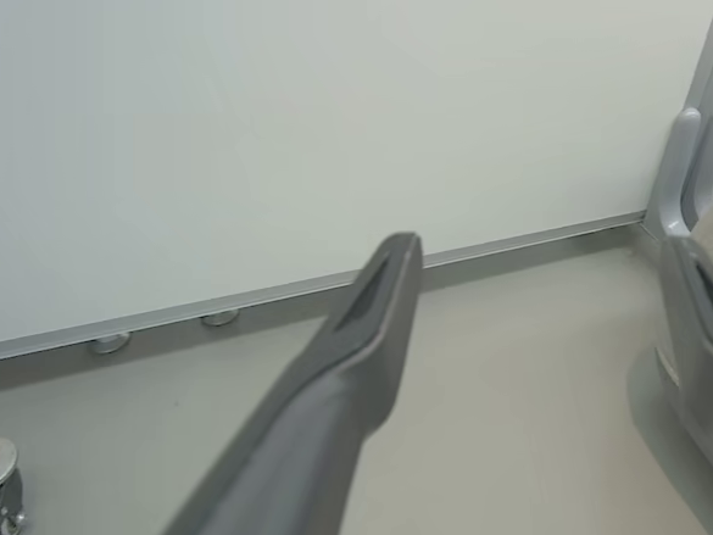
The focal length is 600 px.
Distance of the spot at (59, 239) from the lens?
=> 56 centimeters.
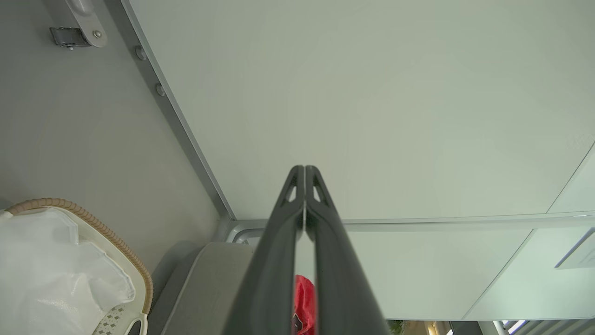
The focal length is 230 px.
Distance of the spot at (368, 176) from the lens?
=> 71 centimeters.
